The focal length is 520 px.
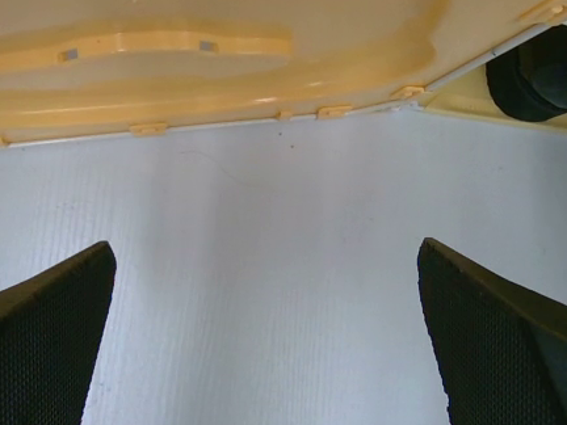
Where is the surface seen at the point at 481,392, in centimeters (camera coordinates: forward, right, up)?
(10.1, 3.8, -3.5)

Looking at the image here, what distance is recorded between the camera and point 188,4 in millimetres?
178

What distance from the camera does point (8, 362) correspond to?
0.311 feet

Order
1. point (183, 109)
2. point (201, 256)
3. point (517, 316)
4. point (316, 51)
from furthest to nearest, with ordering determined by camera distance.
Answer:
point (201, 256), point (183, 109), point (316, 51), point (517, 316)

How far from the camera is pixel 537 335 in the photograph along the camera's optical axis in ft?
0.259

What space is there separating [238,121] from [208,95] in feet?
0.199

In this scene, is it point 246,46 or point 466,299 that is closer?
point 466,299

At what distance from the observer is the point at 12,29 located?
0.178 m

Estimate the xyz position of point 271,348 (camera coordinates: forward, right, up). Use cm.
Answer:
(35.3, -0.9, -9.2)

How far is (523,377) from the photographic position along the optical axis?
82 mm

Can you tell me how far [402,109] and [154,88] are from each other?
0.196m

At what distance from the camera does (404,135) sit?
385 millimetres

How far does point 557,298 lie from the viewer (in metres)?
0.408

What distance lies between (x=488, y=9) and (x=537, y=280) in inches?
10.44

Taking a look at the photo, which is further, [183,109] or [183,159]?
[183,159]

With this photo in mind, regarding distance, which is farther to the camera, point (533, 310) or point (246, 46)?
point (246, 46)

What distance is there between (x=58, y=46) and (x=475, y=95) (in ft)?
1.017

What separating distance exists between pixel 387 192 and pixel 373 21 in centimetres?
18.1

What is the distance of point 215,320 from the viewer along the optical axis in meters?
0.345

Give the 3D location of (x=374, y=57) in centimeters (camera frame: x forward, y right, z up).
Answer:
(26.6, 4.7, 8.1)

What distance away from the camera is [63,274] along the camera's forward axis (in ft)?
0.389

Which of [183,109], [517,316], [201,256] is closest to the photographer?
[517,316]

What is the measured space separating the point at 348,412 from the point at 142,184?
21.1cm
